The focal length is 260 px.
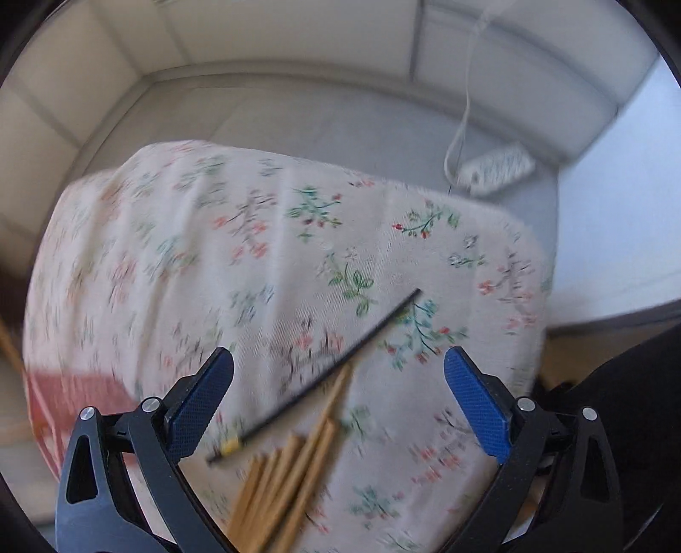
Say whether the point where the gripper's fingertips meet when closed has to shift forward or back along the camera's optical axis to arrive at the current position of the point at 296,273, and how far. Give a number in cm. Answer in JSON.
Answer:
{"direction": "forward", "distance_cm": 3.8}

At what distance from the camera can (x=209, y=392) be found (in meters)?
0.085

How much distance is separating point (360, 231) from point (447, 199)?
7.4 centimetres

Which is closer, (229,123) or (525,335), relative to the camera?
(525,335)

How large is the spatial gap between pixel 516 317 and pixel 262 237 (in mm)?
184

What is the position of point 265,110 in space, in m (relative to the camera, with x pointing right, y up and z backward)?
(-0.193, 0.433, -0.558)

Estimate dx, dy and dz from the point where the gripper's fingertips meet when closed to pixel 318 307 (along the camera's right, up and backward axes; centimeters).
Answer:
(-1.4, 1.6, -3.2)

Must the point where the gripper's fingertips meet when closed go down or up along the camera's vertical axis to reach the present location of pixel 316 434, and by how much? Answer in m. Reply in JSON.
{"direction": "down", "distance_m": 0.063}

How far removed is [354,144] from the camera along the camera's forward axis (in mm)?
504

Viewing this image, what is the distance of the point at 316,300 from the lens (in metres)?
0.164

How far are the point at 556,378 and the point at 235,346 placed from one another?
49.5 centimetres

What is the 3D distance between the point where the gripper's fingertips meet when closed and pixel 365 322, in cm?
3.3

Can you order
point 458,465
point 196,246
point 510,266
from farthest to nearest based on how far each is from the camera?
point 196,246 → point 510,266 → point 458,465

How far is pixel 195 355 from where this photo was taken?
0.160 meters

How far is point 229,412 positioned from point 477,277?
7.47 inches

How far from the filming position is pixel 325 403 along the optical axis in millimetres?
149

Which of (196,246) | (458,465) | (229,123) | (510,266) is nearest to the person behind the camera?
(458,465)

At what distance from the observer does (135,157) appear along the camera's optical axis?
223mm

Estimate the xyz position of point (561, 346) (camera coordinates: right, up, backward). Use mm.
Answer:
(405, -125, -342)

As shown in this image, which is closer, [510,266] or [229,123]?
[510,266]

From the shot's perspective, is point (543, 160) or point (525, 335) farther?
point (543, 160)

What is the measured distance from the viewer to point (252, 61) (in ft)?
1.734

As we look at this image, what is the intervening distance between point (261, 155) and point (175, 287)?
0.128 metres

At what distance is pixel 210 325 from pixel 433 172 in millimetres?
483

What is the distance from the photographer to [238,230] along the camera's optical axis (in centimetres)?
17.9

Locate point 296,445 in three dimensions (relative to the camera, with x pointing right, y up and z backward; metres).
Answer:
(-0.028, -0.107, -0.142)

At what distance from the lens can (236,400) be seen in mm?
151
